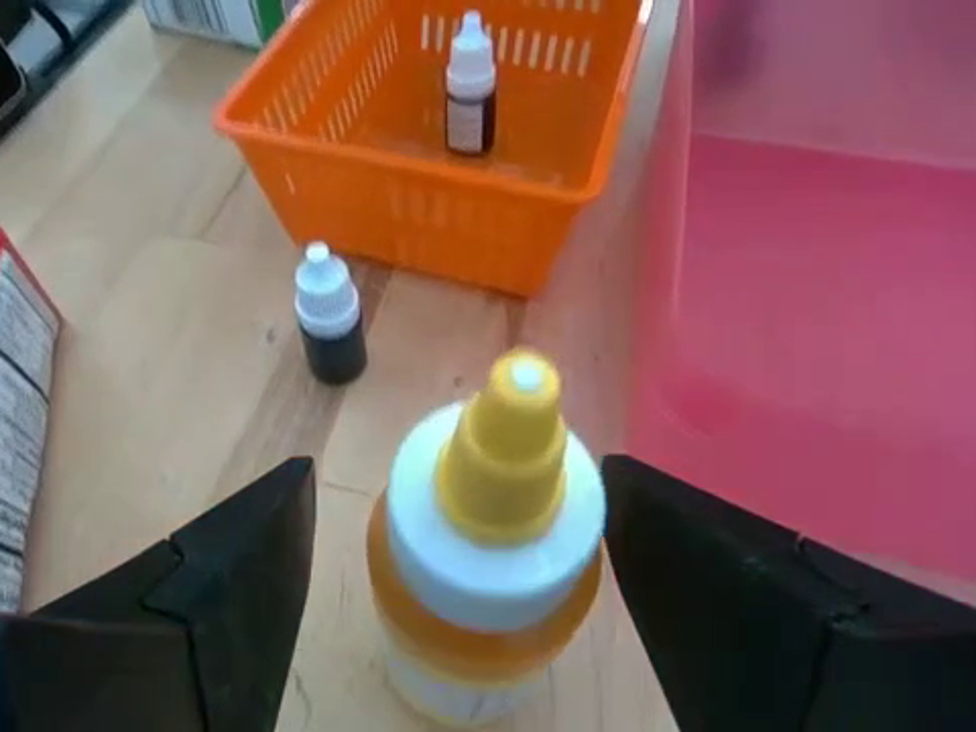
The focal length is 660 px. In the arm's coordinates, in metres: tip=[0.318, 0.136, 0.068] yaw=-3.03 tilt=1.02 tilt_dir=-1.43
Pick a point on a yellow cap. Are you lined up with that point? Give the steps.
Yellow cap: at (499, 478)
Going straight down, the gripper lands at: (456, 481)
Offset right in the picture ≈ 0.003 m
Offset up in the picture ≈ -0.015 m
Picture right, in the arm's axes = (cos(yaw), sin(yaw)) = (cos(-3.03), sin(-3.03)) = (-0.994, -0.111)
Picture up, in the arm's axes = (-sin(yaw), cos(yaw)) = (0.111, -0.994)
Move = offset right · picture right + offset up · picture up = 0.003 · (-0.994, -0.111) + (-0.015) · (0.111, -0.994) = (-0.005, 0.015) m
Target = tip + move = (0.318, 0.136) + (-0.005, 0.015) = (0.313, 0.151) m
Length of the move = √((-0.005)² + 0.015²) = 0.016 m
Lined up (within 0.02 m)? 0.016 < 0.02, so yes
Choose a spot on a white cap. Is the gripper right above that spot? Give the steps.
White cap: at (328, 306)
Going straight down, the gripper lands at: (456, 481)
Offset right in the picture ≈ -0.030 m
Offset up in the picture ≈ 0.069 m
Picture right, in the arm's axes = (cos(yaw), sin(yaw)) = (cos(-3.03), sin(-3.03)) = (-0.994, -0.111)
Picture up, in the arm's axes = (-sin(yaw), cos(yaw)) = (0.111, -0.994)
Move = offset right · picture right + offset up · picture up = -0.030 · (-0.994, -0.111) + 0.069 · (0.111, -0.994) = (0.037, -0.065) m
Target = tip + move = (0.318, 0.136) + (0.037, -0.065) = (0.355, 0.071) m
Length of the move = √(0.037² + (-0.065)²) = 0.075 m
Lined up (within 0.02 m)? 0.075 ≥ 0.02, so no
